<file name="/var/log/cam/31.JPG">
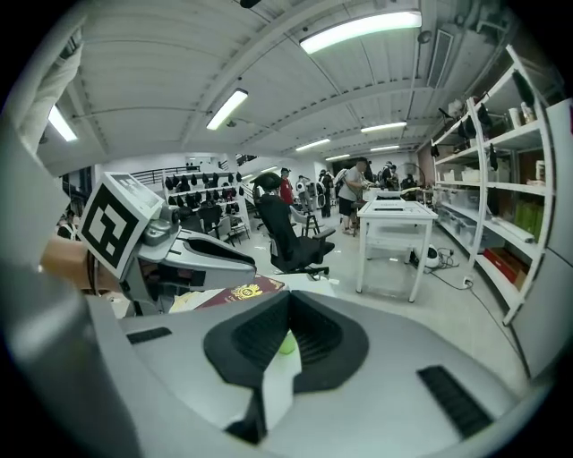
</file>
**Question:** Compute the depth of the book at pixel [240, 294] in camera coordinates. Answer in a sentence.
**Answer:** The depth is 0.34 meters.

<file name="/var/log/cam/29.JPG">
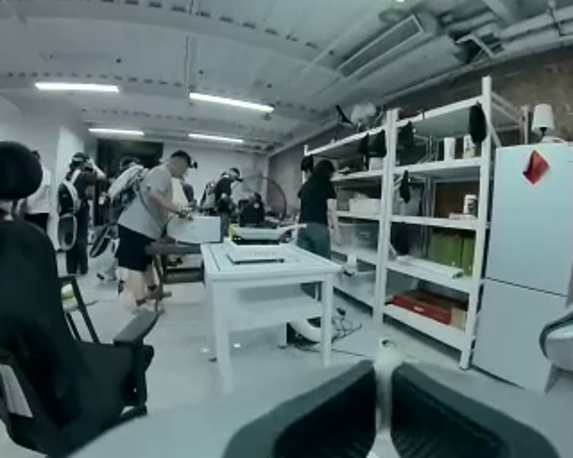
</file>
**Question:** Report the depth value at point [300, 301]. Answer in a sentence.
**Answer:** That's 1.39 meters.

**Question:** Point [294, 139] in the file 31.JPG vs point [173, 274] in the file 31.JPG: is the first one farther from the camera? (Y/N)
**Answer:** Y.

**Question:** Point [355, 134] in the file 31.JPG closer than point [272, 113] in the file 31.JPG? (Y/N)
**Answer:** N.

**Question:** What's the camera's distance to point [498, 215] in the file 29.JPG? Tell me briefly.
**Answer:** 1.27 meters or so.

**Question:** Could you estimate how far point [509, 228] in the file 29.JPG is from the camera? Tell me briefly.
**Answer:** Maybe 1.21 meters.

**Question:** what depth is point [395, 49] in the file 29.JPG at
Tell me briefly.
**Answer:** 2.06 meters, roughly.

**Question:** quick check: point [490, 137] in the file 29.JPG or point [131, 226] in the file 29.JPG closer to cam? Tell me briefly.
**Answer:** Going with point [490, 137] in the file 29.JPG.

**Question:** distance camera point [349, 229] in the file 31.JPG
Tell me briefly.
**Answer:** Approximately 3.01 meters.

